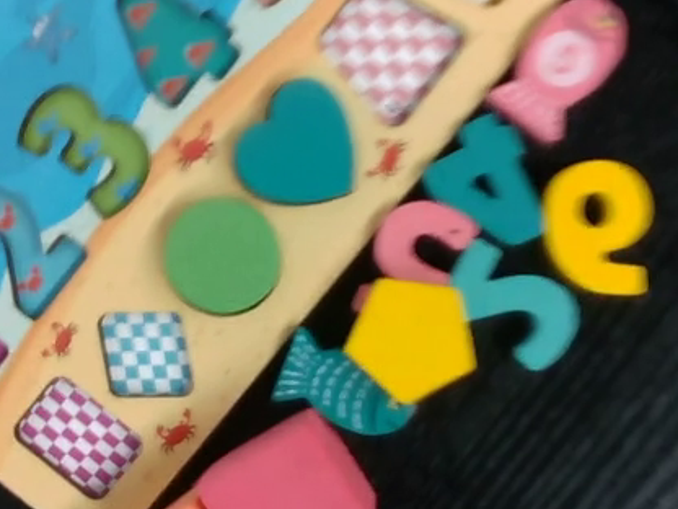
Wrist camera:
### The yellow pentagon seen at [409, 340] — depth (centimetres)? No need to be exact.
Around 27 cm

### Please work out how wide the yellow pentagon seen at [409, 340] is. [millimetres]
Around 34 mm

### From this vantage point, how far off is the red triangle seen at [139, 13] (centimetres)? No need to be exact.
Around 30 cm

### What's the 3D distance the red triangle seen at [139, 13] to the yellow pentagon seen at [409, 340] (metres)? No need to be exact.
Around 0.13 m

